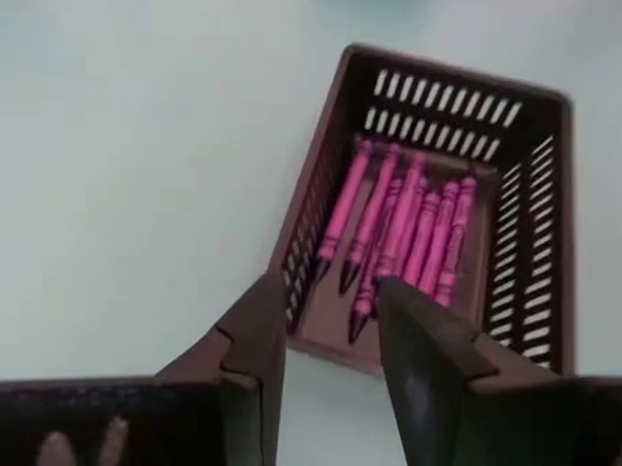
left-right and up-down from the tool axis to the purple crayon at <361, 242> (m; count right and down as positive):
0.023, 0.032
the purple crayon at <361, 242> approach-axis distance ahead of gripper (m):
0.105
